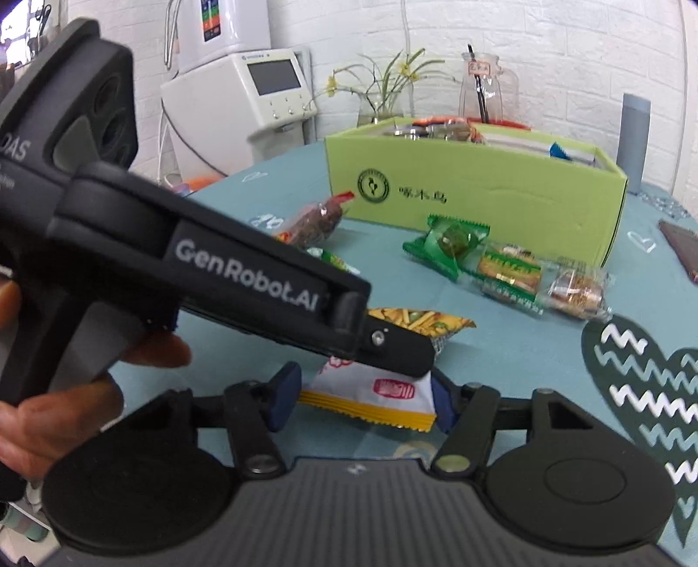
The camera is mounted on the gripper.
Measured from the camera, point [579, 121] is 51.4 centimeters away.
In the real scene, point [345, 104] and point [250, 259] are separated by 87.2 centimeters, point to point.
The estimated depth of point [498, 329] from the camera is 19.5 centimeters.
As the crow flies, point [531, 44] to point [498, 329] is 67.1 centimeters.
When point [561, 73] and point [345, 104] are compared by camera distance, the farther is point [345, 104].
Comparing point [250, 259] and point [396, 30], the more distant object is point [396, 30].
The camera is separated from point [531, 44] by 47.0 centimeters.
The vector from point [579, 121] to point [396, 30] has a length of 47.2 centimeters.
